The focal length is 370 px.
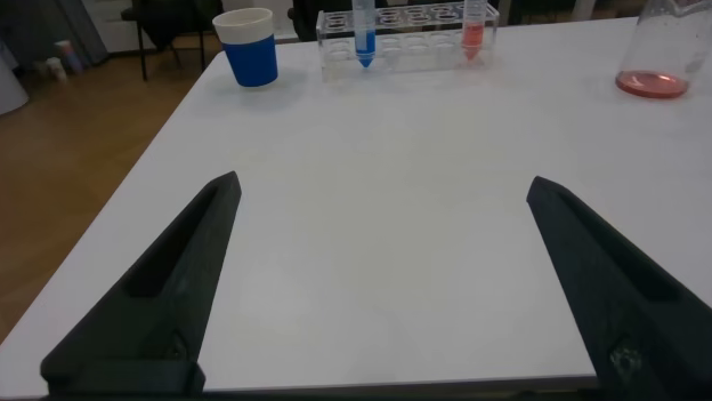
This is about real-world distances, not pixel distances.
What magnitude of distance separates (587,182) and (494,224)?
0.346 ft

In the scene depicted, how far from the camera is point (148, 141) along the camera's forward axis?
6.058ft

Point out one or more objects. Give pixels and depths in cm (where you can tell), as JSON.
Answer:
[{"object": "beaker", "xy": [662, 48]}, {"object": "blue tube", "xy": [364, 30], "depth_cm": 48.1}, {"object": "red tube", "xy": [475, 30], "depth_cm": 48.4}]

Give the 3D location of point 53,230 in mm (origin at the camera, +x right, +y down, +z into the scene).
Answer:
(-1170, 114, 1395)

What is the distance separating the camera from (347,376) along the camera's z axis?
0.220 meters

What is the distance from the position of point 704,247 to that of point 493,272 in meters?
0.158

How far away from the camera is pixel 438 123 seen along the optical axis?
1.367 ft

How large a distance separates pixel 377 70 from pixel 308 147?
0.666ft

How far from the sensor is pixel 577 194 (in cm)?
32.0

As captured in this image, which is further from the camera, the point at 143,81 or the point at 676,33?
the point at 143,81

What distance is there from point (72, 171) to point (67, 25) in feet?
4.940

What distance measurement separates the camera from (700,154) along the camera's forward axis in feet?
1.141

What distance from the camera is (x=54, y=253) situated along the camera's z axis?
1.296 metres

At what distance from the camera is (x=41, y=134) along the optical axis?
1979 millimetres

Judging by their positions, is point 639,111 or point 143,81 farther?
point 143,81

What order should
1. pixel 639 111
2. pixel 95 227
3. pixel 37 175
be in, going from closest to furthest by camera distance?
pixel 95 227, pixel 639 111, pixel 37 175

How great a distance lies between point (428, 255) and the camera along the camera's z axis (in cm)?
28.3

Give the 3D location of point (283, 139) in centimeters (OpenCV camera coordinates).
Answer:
(-8.1, -6.8, 41.3)
